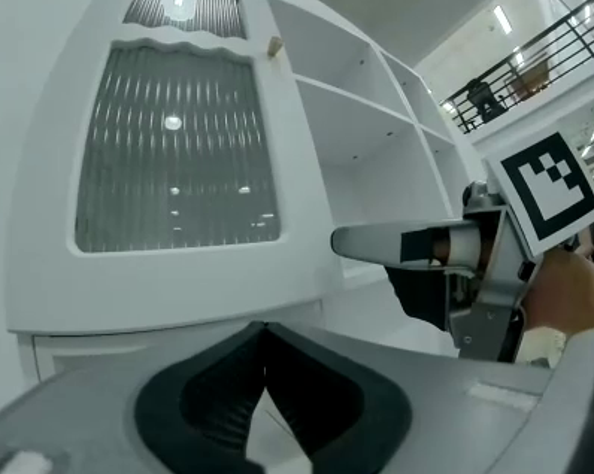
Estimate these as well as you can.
**Question:** Which of the two, the spot at pixel (435,207) or the spot at pixel (172,264), is further from the camera?
**Answer:** the spot at pixel (435,207)

**Question:** What's the distance from my viewpoint to the spot at pixel (157,91), in inches? No need to be exact. Write numbers in words.
**Answer:** seven inches

**Question:** Give an estimate of the distance between the spot at pixel (141,267) and the spot at pixel (251,167). Use inches. No need to be exact. Write numbers in words.
**Answer:** five inches

